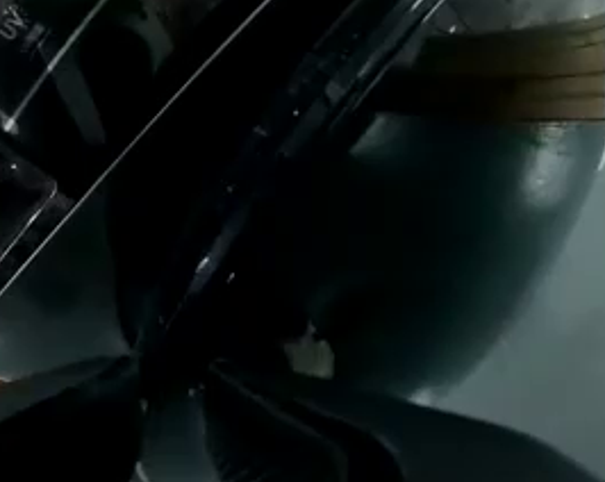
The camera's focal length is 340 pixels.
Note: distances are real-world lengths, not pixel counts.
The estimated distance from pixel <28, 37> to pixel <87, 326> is 16.6 cm.
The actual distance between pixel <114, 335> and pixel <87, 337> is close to 1.8 cm.
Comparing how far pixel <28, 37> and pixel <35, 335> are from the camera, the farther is pixel <35, 335>.
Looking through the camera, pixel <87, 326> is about 17.8 cm away.
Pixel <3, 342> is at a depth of 15.8 cm.
